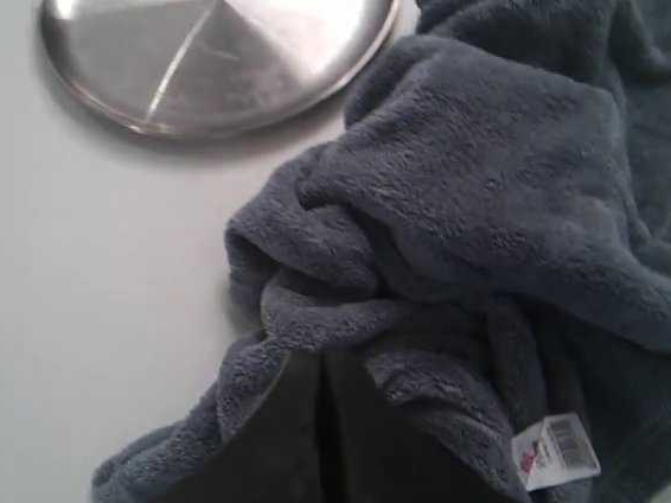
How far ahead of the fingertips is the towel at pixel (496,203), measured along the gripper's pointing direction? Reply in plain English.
About 6.4 inches, forward only.

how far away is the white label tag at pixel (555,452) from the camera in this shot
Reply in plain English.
Somewhere near 11.2 inches.

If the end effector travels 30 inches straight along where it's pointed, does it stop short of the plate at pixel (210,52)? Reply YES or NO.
NO

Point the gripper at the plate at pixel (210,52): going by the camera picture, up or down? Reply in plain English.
Should be up.

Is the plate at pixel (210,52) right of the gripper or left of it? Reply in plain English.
The plate at pixel (210,52)? left.

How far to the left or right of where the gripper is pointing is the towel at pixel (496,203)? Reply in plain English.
About 3.2 inches to the right.

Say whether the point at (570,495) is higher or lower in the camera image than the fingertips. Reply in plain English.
In the camera image, the point at (570,495) appears lower than the fingertips.

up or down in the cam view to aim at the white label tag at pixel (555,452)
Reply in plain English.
Go down.

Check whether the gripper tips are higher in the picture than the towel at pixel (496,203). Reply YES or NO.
NO.

